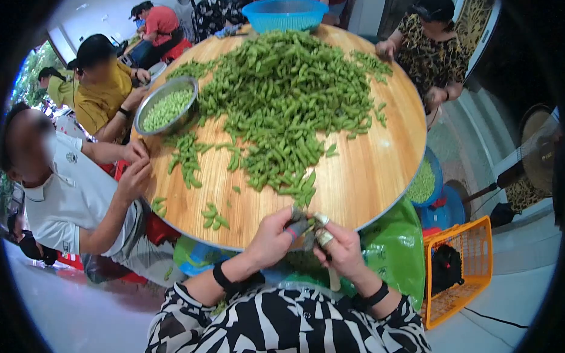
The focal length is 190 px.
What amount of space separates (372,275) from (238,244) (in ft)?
0.915

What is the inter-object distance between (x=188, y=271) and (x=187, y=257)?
43 millimetres

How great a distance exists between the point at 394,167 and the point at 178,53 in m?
2.142

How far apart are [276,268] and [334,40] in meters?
0.927

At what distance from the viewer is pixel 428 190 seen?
29.78 inches

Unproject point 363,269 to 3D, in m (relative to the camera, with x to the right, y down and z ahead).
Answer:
(0.139, 0.157, 0.267)

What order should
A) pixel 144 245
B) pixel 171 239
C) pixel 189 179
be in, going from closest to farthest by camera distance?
pixel 189 179, pixel 144 245, pixel 171 239

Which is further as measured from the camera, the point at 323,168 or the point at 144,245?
the point at 144,245

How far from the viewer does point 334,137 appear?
0.467 m

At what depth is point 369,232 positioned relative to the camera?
0.516 metres

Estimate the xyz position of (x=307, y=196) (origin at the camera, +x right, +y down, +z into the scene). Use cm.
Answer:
(5.4, 4.4, 40.3)

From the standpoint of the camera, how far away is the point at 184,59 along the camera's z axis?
0.704 metres

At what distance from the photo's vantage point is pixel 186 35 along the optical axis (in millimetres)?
1468

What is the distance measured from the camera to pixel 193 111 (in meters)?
0.507

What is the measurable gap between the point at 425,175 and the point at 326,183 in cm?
76.3

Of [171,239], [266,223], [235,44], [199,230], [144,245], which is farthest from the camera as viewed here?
[171,239]

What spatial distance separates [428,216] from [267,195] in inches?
45.99

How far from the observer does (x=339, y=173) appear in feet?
1.406

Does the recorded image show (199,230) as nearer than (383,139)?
Yes

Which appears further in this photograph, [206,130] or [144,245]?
[144,245]

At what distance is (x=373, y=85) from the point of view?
544mm

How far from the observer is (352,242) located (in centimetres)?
27.9

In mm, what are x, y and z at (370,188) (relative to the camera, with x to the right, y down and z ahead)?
(209, 27, 409)
